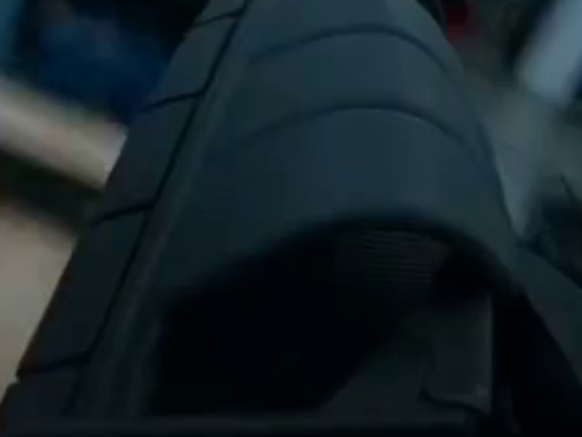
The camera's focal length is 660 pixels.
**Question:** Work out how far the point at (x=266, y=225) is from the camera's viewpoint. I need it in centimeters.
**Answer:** Roughly 10.7 centimeters from the viewpoint.

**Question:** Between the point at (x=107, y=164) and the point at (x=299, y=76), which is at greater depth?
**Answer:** The point at (x=107, y=164) is more distant.

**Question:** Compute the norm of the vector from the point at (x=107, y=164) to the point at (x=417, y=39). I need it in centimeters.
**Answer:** 67.7 centimeters

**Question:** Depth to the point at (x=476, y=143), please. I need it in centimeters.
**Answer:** That's 12.3 centimeters.

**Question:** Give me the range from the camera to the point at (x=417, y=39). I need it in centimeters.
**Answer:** The camera is 13.2 centimeters from the point at (x=417, y=39).

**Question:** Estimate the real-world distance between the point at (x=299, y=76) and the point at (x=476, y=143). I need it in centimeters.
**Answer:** 3.6 centimeters

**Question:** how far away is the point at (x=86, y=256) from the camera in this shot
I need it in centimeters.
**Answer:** Maybe 11.9 centimeters.

